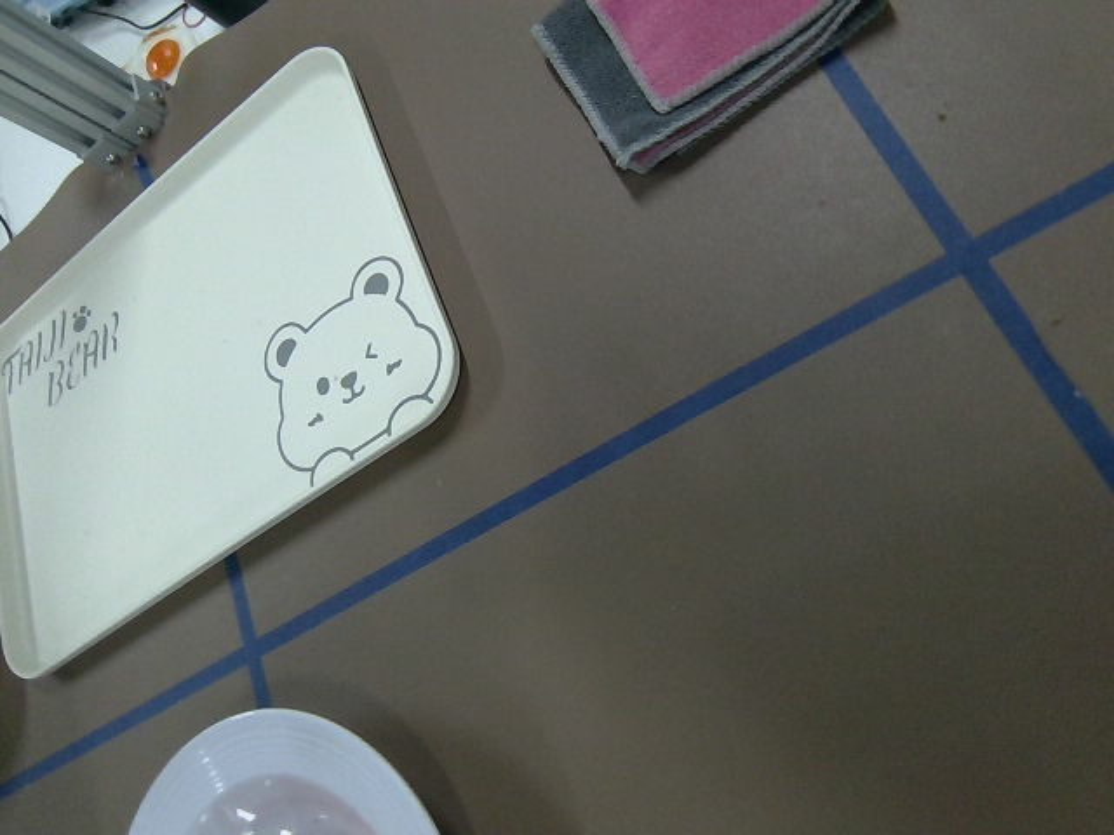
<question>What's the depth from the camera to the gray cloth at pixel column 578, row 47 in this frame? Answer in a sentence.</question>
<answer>The distance between the lens and the gray cloth at pixel column 578, row 47 is 38.7 centimeters.</answer>
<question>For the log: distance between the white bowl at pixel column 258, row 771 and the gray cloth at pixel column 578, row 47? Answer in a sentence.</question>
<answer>The estimated distance from the gray cloth at pixel column 578, row 47 to the white bowl at pixel column 258, row 771 is 37.2 centimeters.</answer>
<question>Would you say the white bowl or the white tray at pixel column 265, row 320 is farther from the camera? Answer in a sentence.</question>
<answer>Between the white bowl and the white tray at pixel column 265, row 320, the one lying at greater depth is the white tray.</answer>
